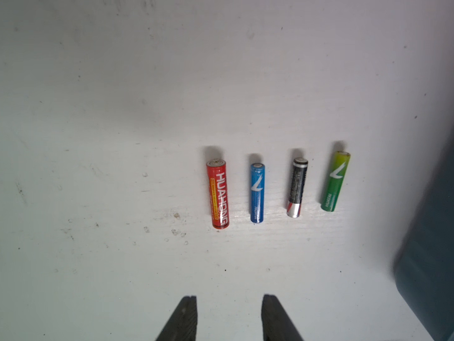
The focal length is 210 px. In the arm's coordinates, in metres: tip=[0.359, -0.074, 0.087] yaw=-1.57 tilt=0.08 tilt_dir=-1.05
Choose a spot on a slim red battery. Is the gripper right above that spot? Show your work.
Slim red battery: at (216, 165)
Spot straight below the gripper: (226, 220)
Gap right in the picture ≈ -0.006 m
Gap up in the picture ≈ 0.039 m
Picture right, in the arm's axes = (cos(yaw), sin(yaw)) = (cos(-1.57), sin(-1.57)) = (0.001, -1.000)
Picture up, in the arm's axes = (-sin(yaw), cos(yaw)) = (1.000, 0.001)
Move = gap right × picture right + gap up × picture up = -0.006 × (0.001, -1.000) + 0.039 × (1.000, 0.001) = (0.039, 0.006) m
Goal = tip + move = (0.359, -0.074) + (0.039, 0.006) = (0.398, -0.068) m
Distance to move = √(0.039² + 0.006²) = 0.039 m
Lined up (within 0.02 m)? 0.039 ≥ 0.02, so no
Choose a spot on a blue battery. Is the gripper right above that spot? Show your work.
Blue battery: at (258, 169)
Spot straight below the gripper: (226, 220)
Gap right in the picture ≈ 0.023 m
Gap up in the picture ≈ 0.035 m
Picture right, in the arm's axes = (cos(yaw), sin(yaw)) = (cos(-1.57), sin(-1.57)) = (0.001, -1.000)
Picture up, in the arm's axes = (-sin(yaw), cos(yaw)) = (1.000, 0.001)
Move = gap right × picture right + gap up × picture up = 0.023 × (0.001, -1.000) + 0.035 × (1.000, 0.001) = (0.035, -0.023) m
Goal = tip + move = (0.359, -0.074) + (0.035, -0.023) = (0.394, -0.097) m
Distance to move = √(0.035² + (-0.023)²) = 0.042 m
Lined up (within 0.02 m)? 0.042 ≥ 0.02, so no
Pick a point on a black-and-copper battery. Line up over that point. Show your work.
Black-and-copper battery: at (300, 163)
Spot straight below the gripper: (226, 220)
Gap right in the picture ≈ 0.052 m
Gap up in the picture ≈ 0.039 m
Picture right, in the arm's axes = (cos(yaw), sin(yaw)) = (cos(-1.57), sin(-1.57)) = (0.001, -1.000)
Picture up, in the arm's axes = (-sin(yaw), cos(yaw)) = (1.000, 0.001)
Move = gap right × picture right + gap up × picture up = 0.052 × (0.001, -1.000) + 0.039 × (1.000, 0.001) = (0.039, -0.052) m
Goal = tip + move = (0.359, -0.074) + (0.039, -0.052) = (0.398, -0.126) m
Distance to move = √(0.039² + (-0.052)²) = 0.065 m
Lined up to begin with (within 0.02 m)? 0.065 ≥ 0.02, so no
